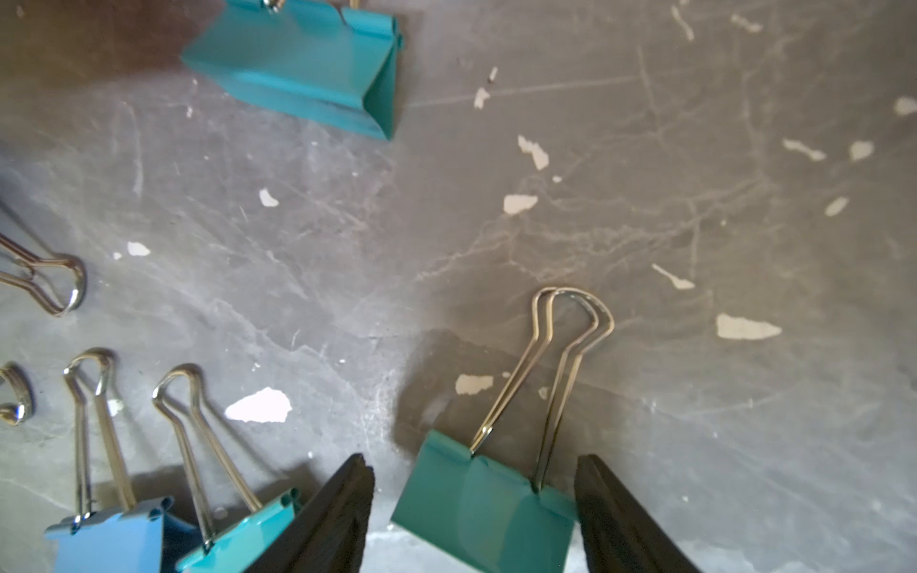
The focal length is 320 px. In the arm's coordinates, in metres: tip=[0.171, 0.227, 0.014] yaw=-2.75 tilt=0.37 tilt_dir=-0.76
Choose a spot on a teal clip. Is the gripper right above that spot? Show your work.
Teal clip: pixel (485, 510)
Where the gripper would land: (469, 470)
Gap right in the picture ≈ 0.005 m
Gap up in the picture ≈ -0.008 m
Picture right, in the arm's axes = (cos(yaw), sin(yaw)) = (cos(-2.75), sin(-2.75)) = (-0.924, -0.382)
Picture up, in the arm's axes = (-sin(yaw), cos(yaw)) = (0.382, -0.924)
Move = gap right × picture right + gap up × picture up = 0.005 × (-0.924, -0.382) + (-0.008) × (0.382, -0.924) = (-0.008, 0.005) m
Target = tip + move = (0.171, 0.227) + (-0.008, 0.005) = (0.163, 0.232) m
Distance to move = √((-0.008)² + 0.005²) = 0.009 m
Lined up (within 0.02 m)? 0.009 < 0.02, so yes
